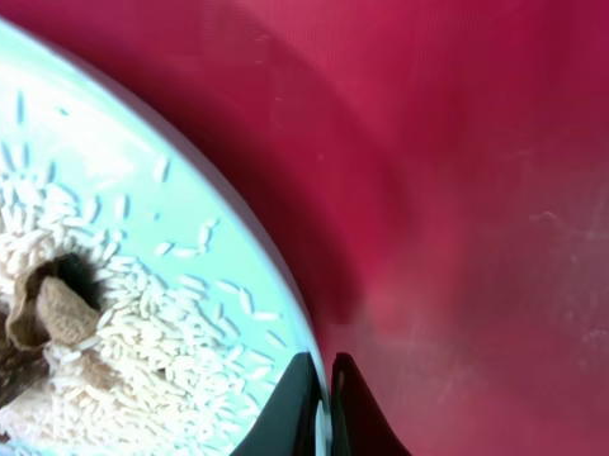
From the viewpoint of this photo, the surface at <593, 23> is 0.07 m away.
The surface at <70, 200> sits 0.09 m from the camera.
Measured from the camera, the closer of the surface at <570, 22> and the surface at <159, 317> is the surface at <570, 22>.
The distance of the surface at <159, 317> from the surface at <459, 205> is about 0.08 m.
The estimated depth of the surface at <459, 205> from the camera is 0.09 m.
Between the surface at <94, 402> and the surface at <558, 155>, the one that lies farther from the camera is the surface at <94, 402>.
